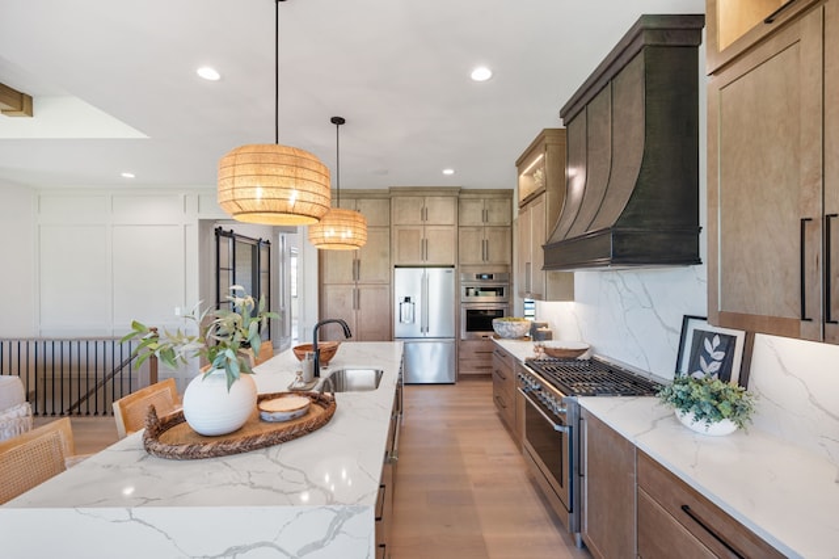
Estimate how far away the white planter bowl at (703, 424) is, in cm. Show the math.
Edge pixels: (675, 416), (738, 428)
Physical size ≈ 25.1 cm
Size in the image = sqrt((738 - 675)^2 + (428 - 416)^2) = 64 px
Focal length ≈ 360 px
Depth = focal length * physical size / size in the image = 360 * 25.1 / 64 = 141.2 cm
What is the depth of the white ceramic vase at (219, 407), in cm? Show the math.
Edge pixels: (182, 402), (257, 402)
Physical size ≈ 27.4 cm
Size in the image = 257 - 182 = 75 px
Depth = focal length * physical size / size in the image = 360 * 27.4 / 75 = 131.5 cm
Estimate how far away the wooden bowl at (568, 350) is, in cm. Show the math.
Edge pixels: (541, 346), (590, 348)
Physical size ≈ 39.0 cm
Size in the image = sqrt((590 - 541)^2 + (348 - 346)^2) = 49 px
Depth = focal length * physical size / size in the image = 360 * 39.0 / 49 = 286.5 cm
